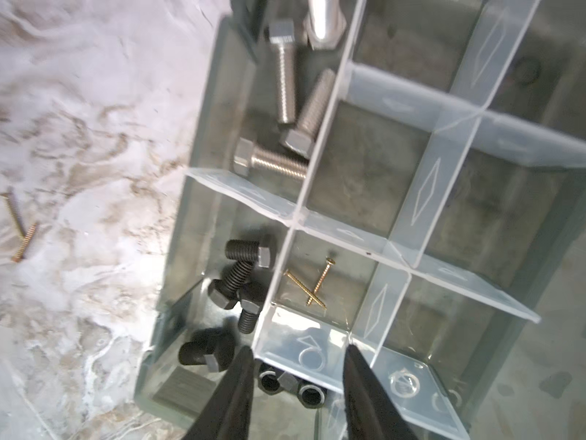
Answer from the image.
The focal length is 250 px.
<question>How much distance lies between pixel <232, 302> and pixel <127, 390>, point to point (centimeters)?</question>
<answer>approx. 14.9 cm</answer>
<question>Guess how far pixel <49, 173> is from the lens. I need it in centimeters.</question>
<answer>approx. 20.2 cm</answer>
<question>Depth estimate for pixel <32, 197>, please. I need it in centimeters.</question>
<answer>approx. 20.8 cm</answer>
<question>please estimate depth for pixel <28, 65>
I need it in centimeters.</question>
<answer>approx. 18.9 cm</answer>
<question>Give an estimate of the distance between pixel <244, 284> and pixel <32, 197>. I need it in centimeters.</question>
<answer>approx. 18.9 cm</answer>
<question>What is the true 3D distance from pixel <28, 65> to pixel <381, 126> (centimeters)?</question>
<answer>approx. 26.2 cm</answer>
